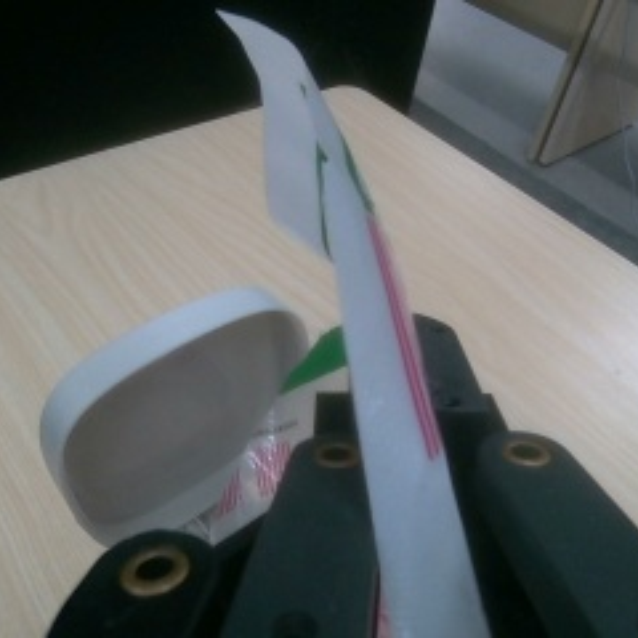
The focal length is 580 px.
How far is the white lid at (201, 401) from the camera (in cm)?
15.0
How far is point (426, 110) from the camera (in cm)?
200.6
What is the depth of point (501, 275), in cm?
44.0
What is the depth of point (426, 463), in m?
0.072
